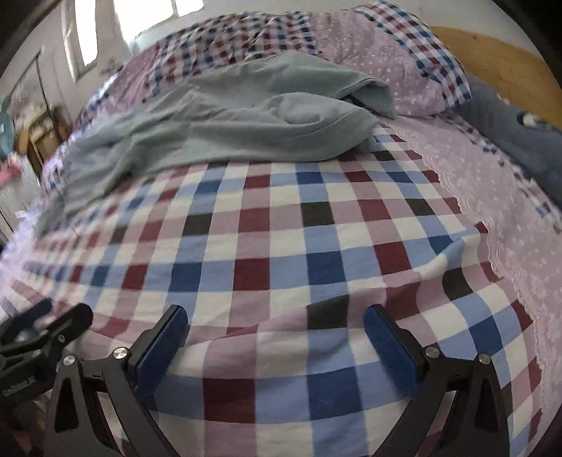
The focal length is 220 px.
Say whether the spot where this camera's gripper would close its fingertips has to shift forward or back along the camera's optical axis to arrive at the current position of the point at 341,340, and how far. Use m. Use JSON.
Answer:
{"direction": "back", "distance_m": 0.030}

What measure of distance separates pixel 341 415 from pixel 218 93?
1.804 feet

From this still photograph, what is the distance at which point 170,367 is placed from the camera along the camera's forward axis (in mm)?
86

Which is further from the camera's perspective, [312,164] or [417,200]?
[312,164]

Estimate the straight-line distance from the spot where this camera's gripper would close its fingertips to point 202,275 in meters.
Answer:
0.058

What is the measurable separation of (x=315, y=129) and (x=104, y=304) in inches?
10.11

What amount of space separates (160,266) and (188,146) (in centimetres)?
20.9

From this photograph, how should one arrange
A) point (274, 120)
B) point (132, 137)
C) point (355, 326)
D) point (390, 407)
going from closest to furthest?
point (390, 407)
point (355, 326)
point (274, 120)
point (132, 137)

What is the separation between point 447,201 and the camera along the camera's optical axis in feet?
0.537

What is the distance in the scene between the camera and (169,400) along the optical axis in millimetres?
78

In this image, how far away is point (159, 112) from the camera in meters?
0.381

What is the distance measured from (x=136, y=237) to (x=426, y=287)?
239 mm

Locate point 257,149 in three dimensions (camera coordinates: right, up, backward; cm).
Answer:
(-2.3, 10.9, -23.1)

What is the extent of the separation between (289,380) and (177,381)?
2.19 inches

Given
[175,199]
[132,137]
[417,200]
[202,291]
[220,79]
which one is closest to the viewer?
[202,291]

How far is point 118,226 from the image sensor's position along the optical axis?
19.2 cm

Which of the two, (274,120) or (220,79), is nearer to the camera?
(274,120)

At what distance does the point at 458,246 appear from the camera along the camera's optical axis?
0.376 ft

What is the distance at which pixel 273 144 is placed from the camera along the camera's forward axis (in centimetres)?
22.3

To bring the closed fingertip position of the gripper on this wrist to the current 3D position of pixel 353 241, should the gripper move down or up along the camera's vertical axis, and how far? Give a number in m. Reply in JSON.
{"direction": "up", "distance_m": 0.038}

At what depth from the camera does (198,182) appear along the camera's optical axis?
212 mm

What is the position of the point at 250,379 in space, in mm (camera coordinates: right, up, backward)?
(-12, -63, -87)

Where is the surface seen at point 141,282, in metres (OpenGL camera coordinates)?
(-0.106, -0.030, -0.144)

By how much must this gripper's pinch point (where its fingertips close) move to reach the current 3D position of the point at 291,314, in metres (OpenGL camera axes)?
(0.006, 0.000, 0.022)

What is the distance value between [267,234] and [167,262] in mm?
82

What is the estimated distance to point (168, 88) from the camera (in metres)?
0.428

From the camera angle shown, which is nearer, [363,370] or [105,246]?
[363,370]
